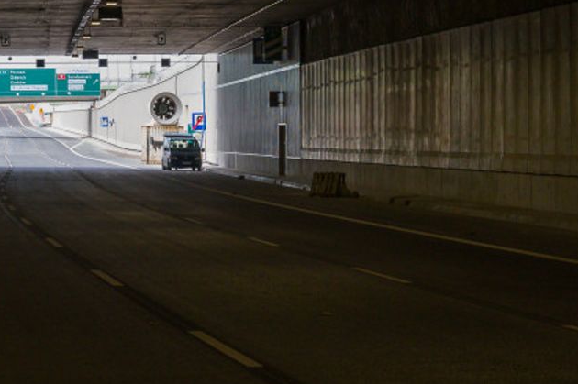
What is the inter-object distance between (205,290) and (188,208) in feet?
60.5

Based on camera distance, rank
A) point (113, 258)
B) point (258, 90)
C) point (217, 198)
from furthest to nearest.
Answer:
point (258, 90) → point (217, 198) → point (113, 258)

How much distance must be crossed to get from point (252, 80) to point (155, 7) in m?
18.3

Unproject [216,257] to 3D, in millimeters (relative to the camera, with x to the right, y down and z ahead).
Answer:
(-1049, 951, 20192)

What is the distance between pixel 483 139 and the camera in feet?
116

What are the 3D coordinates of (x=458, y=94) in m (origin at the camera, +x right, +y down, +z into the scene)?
(4.44, -2.56, 37.22)

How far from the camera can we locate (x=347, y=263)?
19.5m

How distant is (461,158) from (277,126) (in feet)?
80.1

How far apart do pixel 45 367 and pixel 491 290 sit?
7025mm

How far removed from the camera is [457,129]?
3726 cm

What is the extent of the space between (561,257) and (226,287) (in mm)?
6701

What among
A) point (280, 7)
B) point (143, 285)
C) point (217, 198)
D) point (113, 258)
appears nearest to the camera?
point (143, 285)

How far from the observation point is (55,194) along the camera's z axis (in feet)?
136

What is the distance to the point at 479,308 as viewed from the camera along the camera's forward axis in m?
14.3

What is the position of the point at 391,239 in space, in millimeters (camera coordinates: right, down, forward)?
(1767, 826, 24497)

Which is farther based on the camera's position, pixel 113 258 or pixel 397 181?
pixel 397 181

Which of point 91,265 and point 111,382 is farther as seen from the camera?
point 91,265

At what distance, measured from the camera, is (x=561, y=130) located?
30114mm

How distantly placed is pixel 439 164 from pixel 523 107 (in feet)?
21.0

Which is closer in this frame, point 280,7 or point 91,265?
point 91,265

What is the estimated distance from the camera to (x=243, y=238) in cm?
2420

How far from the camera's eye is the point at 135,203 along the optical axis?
36.2 m

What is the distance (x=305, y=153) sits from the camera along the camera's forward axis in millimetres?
55755
